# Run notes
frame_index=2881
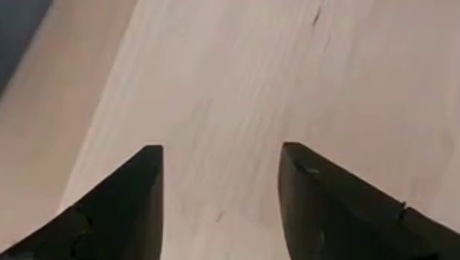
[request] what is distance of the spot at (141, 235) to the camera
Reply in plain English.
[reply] 3.3 inches.
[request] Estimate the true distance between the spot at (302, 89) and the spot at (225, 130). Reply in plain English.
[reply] Approximately 1.4 inches.
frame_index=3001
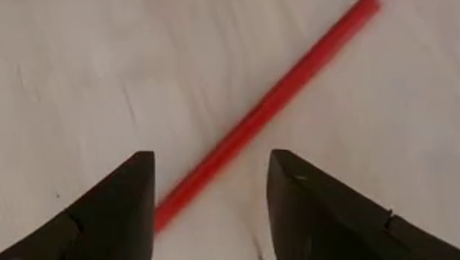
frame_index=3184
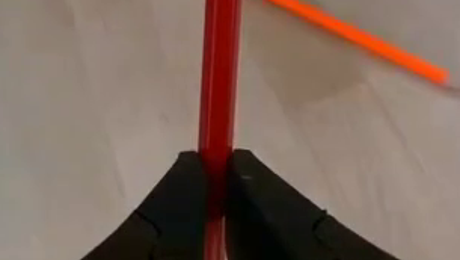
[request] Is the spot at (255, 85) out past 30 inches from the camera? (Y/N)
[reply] N
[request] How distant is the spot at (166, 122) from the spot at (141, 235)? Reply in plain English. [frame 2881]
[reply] About 4.9 inches apart.
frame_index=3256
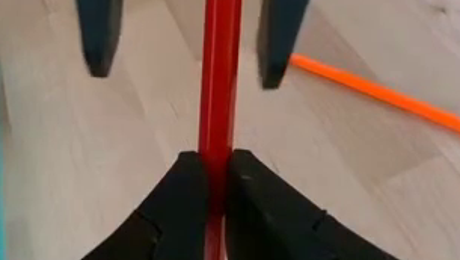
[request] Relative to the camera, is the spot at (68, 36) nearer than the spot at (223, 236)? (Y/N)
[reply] N
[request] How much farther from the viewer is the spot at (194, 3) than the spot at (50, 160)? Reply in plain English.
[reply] My estimate is 2.2 inches.
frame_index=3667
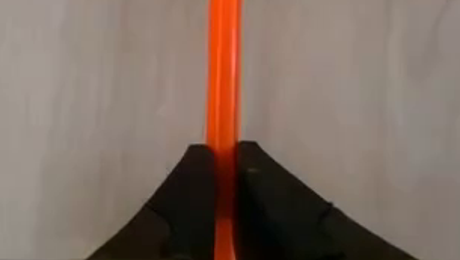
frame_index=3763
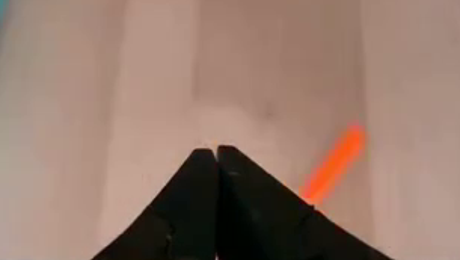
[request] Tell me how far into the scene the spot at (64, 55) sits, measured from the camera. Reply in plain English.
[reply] 11.8 inches.
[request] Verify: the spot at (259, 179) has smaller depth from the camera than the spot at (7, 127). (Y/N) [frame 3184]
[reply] Y
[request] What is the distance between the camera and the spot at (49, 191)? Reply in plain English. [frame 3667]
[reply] The camera is 5.4 inches from the spot at (49, 191).
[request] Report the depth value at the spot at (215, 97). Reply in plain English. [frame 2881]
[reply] It's roughly 8.0 inches from the lens.
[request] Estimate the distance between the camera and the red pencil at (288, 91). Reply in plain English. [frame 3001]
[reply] I'd estimate 6.9 inches.
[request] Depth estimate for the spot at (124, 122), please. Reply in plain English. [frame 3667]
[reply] 5.4 inches.
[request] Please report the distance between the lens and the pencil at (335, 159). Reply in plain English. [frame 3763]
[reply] That's 10.1 inches.
